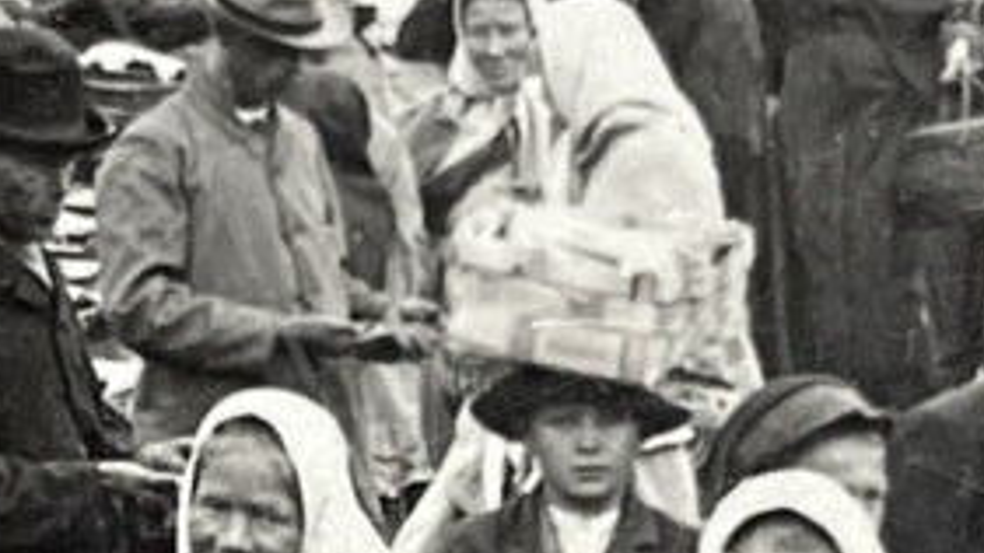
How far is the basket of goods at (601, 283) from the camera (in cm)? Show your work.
Endpoints: (444, 279), (750, 312)
Real size ≈ 37.1 cm
Apparent size = √((750 − 444)² + (312 − 279)²) = 308 px
Focal length ≈ 6060 px
Distance = focal length × real size ÷ apparent size = 6060 × 37.1 ÷ 308 = 730.0 cm
